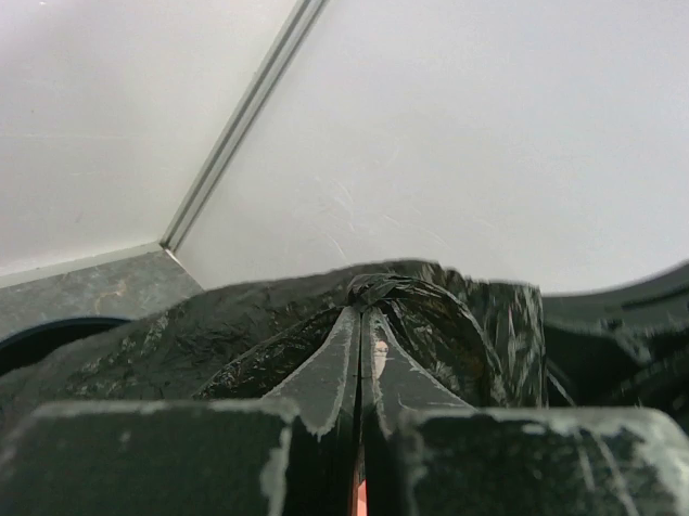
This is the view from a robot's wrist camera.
the depth at point (595, 20)?
A) 0.33 meters B) 0.56 meters
-> B
Looking at this photo, what's the depth of point (231, 144)?
A) 1.48 meters B) 2.64 meters C) 0.83 meters D) 4.69 meters
-> C
Tell me which of point (418, 490) and point (496, 124) sits nearer to the lens.
A) point (418, 490) B) point (496, 124)
-> A
how far is it point (496, 124) to point (231, 144)
A) 0.22 meters B) 0.45 meters C) 0.11 meters D) 0.91 meters
-> B
In this picture, how far from the camera is point (219, 46)?
A) 2.53 meters B) 1.31 meters C) 0.68 meters
-> C
